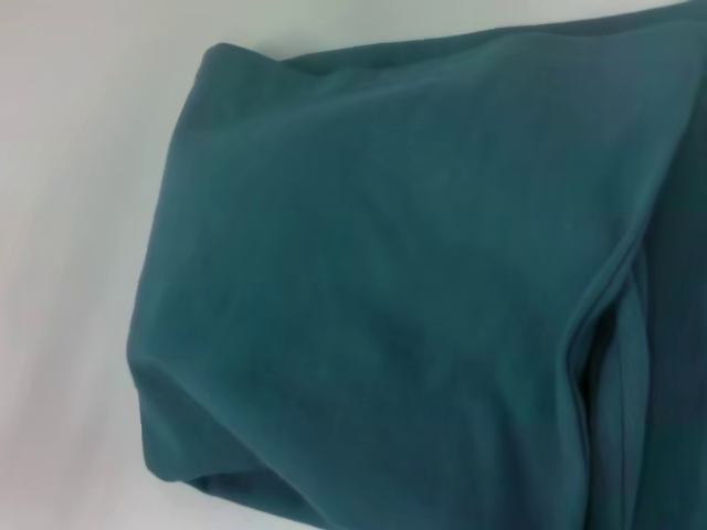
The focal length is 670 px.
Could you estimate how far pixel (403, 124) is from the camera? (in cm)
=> 28.2 cm.
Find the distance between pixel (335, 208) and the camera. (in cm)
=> 27.5 cm.
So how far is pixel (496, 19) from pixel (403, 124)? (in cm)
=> 7.5 cm.
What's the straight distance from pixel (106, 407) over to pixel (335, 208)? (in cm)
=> 17.9 cm.
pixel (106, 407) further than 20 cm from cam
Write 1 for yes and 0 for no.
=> 1
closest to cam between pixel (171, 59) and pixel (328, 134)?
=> Pixel (328, 134).
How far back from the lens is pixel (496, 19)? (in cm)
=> 31.0 cm.
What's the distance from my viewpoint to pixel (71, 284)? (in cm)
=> 39.4 cm.
